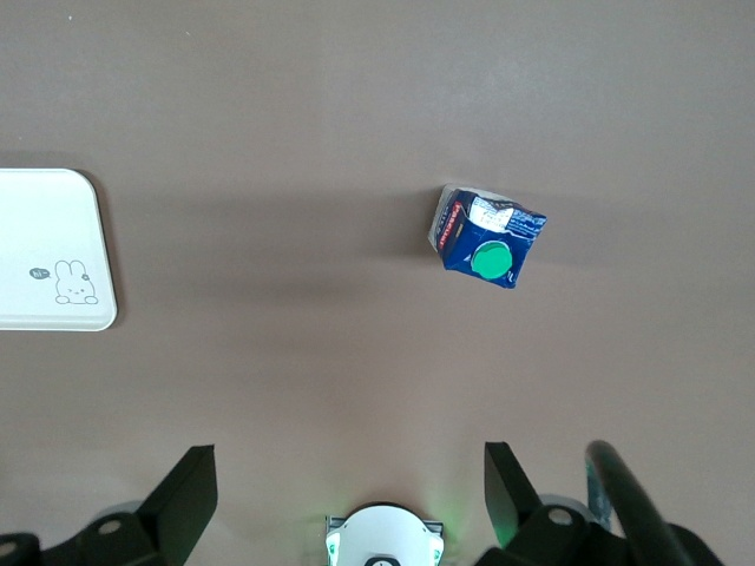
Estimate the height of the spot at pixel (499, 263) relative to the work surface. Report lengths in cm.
It's 20.1 centimetres up.

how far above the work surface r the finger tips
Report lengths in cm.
The drop is 43.7 centimetres.

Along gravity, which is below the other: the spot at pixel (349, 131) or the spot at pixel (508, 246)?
It's the spot at pixel (349, 131).

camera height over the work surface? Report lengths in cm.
The camera is at 57.4 centimetres.

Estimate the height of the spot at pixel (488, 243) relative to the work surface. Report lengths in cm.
It's 19.8 centimetres up.

